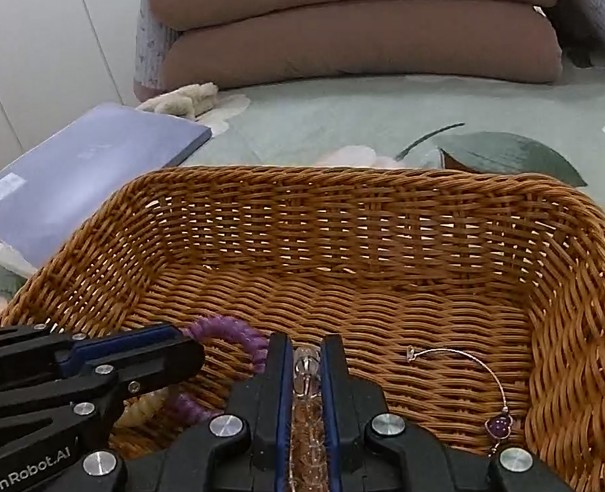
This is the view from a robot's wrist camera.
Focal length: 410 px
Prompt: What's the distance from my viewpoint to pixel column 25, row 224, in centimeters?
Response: around 31.9 centimeters

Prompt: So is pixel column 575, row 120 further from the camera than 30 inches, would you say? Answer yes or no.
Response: no

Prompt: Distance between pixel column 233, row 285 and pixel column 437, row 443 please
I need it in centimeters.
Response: around 18.4 centimeters

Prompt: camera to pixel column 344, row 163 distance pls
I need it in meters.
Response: around 0.354 meters

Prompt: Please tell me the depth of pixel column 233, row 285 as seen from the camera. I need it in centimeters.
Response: around 24.1 centimeters

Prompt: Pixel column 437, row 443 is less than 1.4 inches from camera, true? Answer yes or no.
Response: no

